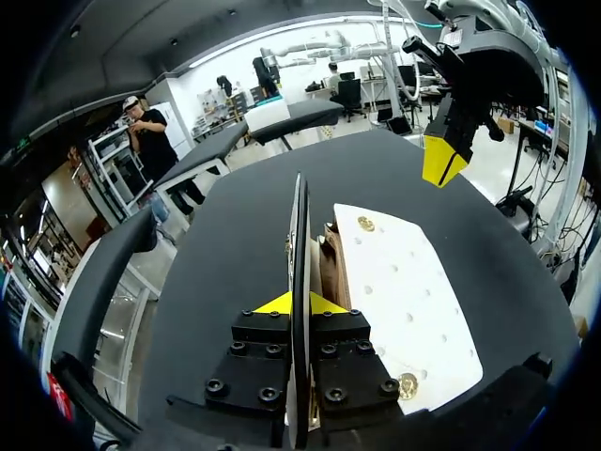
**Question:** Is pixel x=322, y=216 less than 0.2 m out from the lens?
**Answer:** no

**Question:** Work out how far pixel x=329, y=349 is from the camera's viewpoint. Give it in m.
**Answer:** about 0.07 m

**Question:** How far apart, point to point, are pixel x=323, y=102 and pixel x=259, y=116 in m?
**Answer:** about 0.68 m

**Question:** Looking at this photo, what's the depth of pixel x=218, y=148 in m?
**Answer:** about 1.35 m

